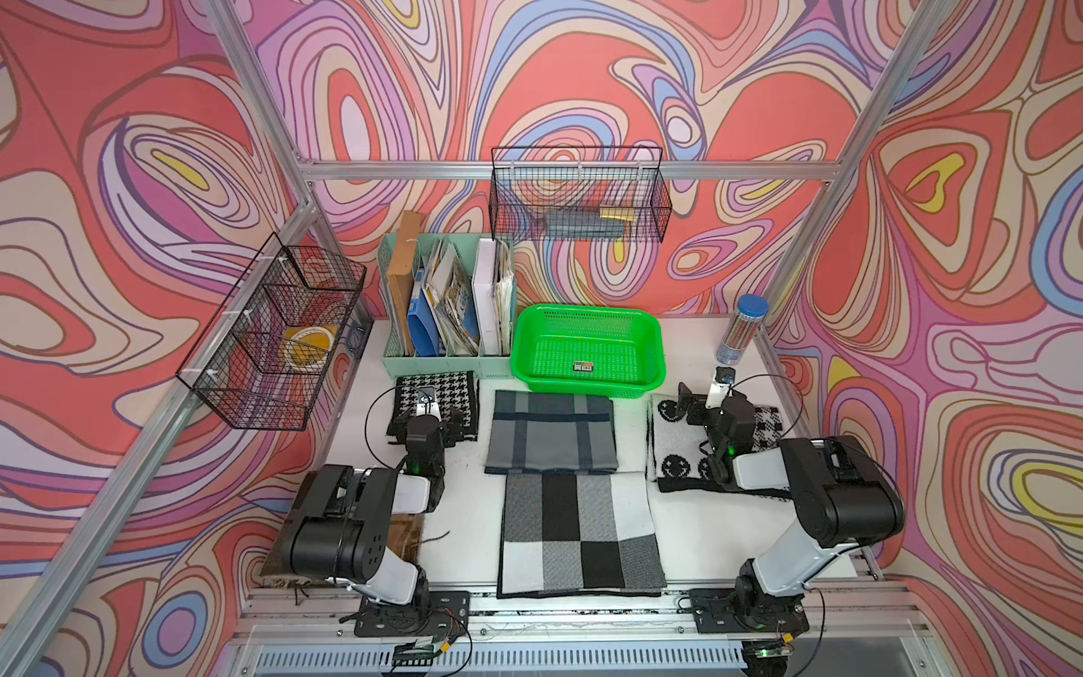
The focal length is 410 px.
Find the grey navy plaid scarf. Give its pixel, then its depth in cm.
(545, 432), 96.6 cm
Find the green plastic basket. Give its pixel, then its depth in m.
(564, 351), 1.143 m
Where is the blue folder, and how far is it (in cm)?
(423, 337), 98.4 cm
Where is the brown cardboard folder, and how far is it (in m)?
(404, 269), 0.857 m
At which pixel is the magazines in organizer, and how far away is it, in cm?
(451, 292), 98.2 cm
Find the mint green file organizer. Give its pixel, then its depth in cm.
(447, 302), 95.4 cm
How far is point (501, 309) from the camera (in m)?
1.00
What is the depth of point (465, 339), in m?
1.02
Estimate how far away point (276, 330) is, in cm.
80.8
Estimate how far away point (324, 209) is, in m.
0.99
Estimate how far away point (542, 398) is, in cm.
100.2
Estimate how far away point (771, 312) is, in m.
1.23
